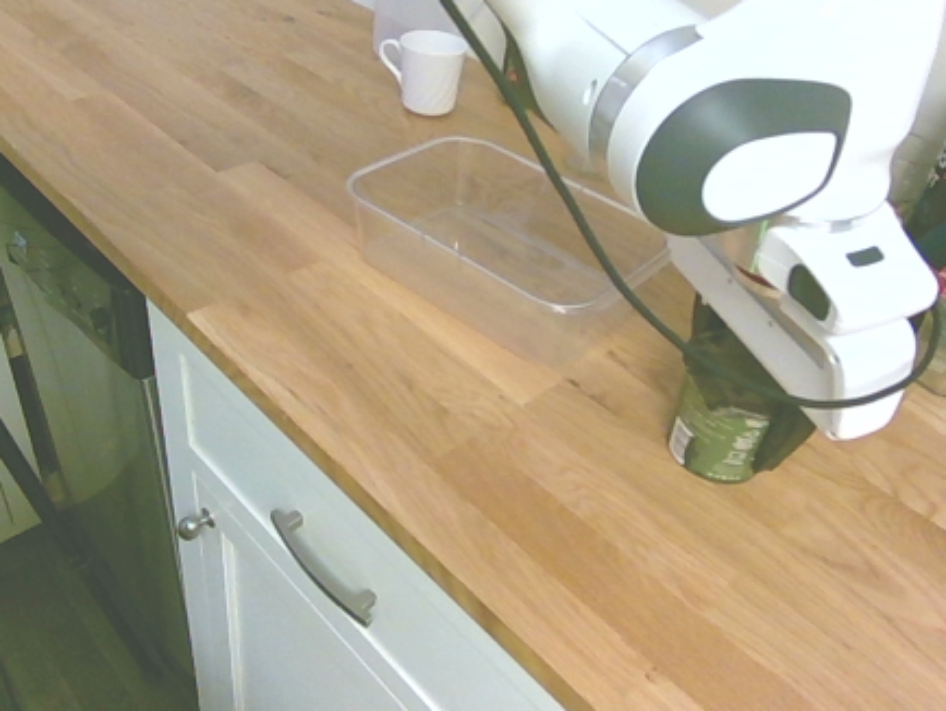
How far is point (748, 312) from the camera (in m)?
0.545
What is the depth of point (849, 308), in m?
0.440
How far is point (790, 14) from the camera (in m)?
0.385
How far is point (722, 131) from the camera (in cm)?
37.5
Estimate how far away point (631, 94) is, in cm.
40.1
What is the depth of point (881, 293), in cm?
44.4
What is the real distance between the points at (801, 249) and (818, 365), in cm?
7.5
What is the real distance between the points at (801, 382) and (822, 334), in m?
0.053
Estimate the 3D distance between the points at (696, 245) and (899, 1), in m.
0.229
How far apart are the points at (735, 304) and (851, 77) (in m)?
0.192
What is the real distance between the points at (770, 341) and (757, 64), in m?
0.206
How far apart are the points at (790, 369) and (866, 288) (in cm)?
8.6
